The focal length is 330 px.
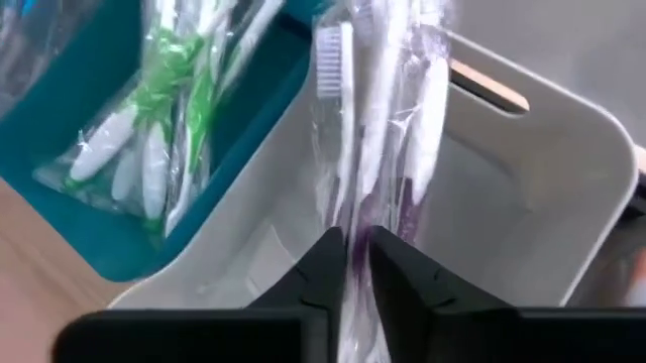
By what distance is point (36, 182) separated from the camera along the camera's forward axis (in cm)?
17.8

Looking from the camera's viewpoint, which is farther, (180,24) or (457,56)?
(180,24)

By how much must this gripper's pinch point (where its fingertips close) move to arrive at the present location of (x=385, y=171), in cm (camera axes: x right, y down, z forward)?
(1.0, -2.2, 1.2)

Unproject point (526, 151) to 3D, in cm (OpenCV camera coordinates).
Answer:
(9.6, -1.5, 15.9)

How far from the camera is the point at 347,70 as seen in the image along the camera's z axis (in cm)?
12.4

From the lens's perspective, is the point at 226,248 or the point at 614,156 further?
the point at 226,248

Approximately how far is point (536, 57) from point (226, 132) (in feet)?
0.666

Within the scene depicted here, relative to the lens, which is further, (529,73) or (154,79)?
(154,79)

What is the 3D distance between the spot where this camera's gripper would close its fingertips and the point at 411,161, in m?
0.039

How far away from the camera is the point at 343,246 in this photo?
8.8cm

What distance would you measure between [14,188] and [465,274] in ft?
0.809

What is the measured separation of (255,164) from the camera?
0.166 meters

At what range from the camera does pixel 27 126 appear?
18.4 cm

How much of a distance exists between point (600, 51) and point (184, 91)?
0.832 ft

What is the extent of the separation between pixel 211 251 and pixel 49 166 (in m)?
0.103

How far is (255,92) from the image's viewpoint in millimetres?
203

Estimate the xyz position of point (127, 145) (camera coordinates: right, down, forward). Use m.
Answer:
(-0.113, -0.020, 0.182)

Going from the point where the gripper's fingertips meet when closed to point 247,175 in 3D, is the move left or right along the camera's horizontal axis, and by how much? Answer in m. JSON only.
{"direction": "left", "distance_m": 0.052}

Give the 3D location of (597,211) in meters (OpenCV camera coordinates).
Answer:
(0.094, 0.010, 0.114)

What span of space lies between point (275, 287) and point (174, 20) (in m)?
0.160

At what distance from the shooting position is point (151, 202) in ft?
0.638

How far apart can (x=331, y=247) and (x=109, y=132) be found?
15.6 centimetres

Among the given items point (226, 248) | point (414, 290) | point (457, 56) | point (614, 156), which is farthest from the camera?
point (226, 248)

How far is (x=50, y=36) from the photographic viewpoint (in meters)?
0.230

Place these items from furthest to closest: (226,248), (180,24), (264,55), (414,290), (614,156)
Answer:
(264,55)
(226,248)
(180,24)
(614,156)
(414,290)

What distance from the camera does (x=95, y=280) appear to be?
223 millimetres

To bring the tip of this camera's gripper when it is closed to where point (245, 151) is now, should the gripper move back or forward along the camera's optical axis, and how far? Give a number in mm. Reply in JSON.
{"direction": "forward", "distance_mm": 51}
